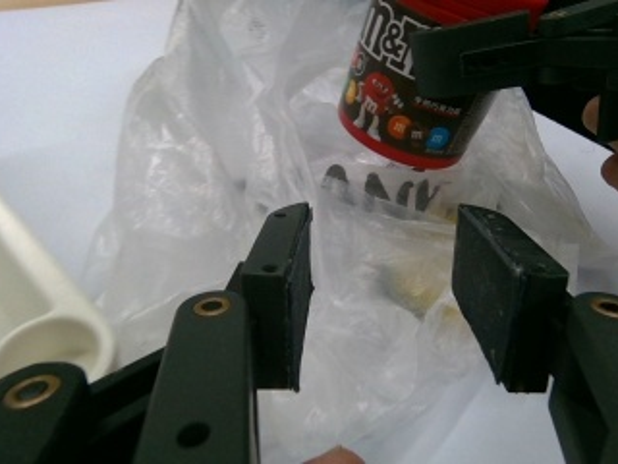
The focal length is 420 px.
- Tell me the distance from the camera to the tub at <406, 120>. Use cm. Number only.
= 16.6
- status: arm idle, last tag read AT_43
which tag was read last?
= the last tag read was AT_43.
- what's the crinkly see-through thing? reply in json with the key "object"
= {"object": "plastic bag"}
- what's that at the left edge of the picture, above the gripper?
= a white plastic container
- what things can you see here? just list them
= plastic bag, m&m's tub, white plastic container, black grippers, fingertips
